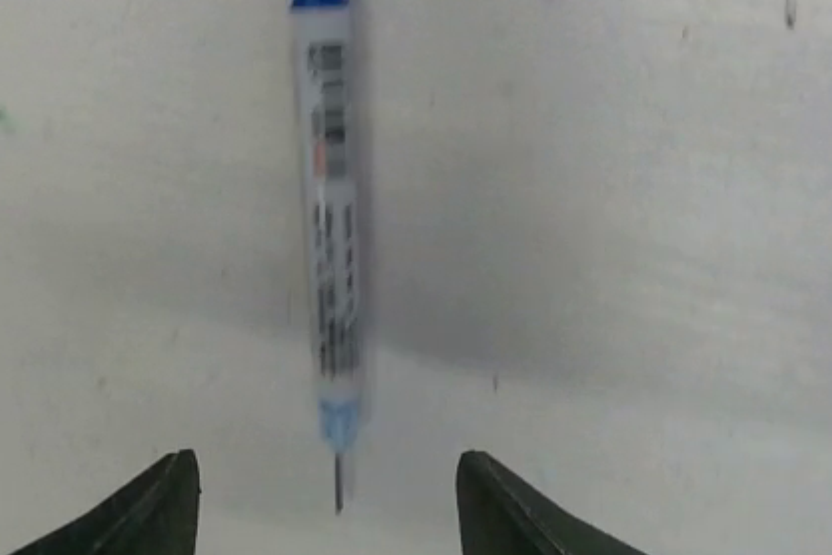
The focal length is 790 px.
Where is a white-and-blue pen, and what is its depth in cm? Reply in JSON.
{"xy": [320, 6], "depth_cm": 14.9}
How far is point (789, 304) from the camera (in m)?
0.162
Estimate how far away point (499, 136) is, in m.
0.160
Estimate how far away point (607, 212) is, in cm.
16.2
